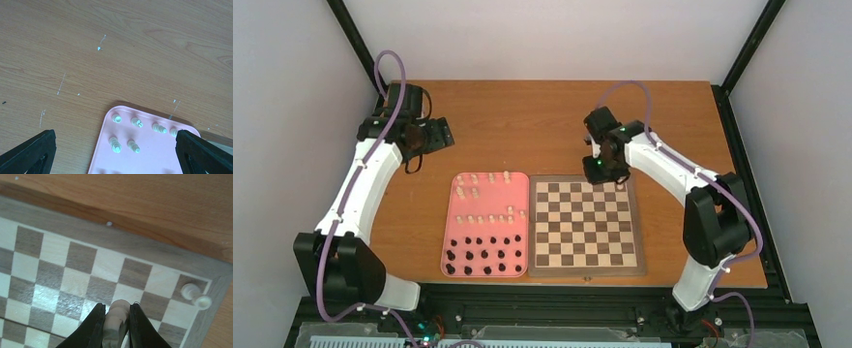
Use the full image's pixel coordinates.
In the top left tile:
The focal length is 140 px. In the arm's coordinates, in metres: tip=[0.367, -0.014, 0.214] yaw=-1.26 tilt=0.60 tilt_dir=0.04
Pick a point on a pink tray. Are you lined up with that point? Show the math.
Pink tray: pixel (160, 152)
Where the gripper would land if lowered vertically: (98, 117)
Offset right in the image ~ 0.132 m
Offset up in the image ~ -0.075 m
Image right, in the arm's axes = (cos(yaw), sin(yaw)) = (cos(-1.26), sin(-1.26)) = (0.306, -0.952)
Image up, in the arm's axes = (-sin(yaw), cos(yaw)) = (0.952, 0.306)
Move = offset right * image right + offset up * image up = 0.132 * (0.306, -0.952) + (-0.075) * (0.952, 0.306) = (-0.031, -0.149) m
Target = tip + move = (0.367, -0.014) + (-0.031, -0.149) = (0.336, -0.163) m
Length of the move = sqrt((-0.031)**2 + (-0.149)**2) = 0.152 m
Lined up (within 0.02 m)? 0.152 >= 0.02, so no
